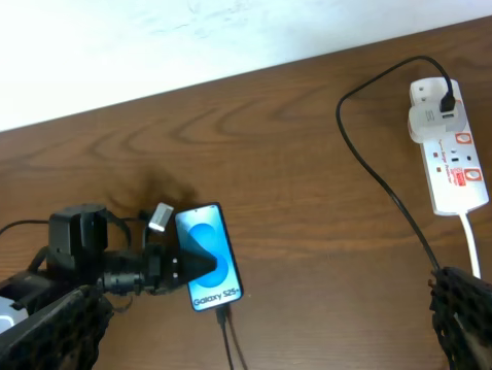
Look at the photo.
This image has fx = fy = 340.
In the left-right direction, how far is the phone from the fingers?

left: 6.5 cm

How much more must the gripper move forward for its fingers to be level with the phone?

roughly 32.3 cm

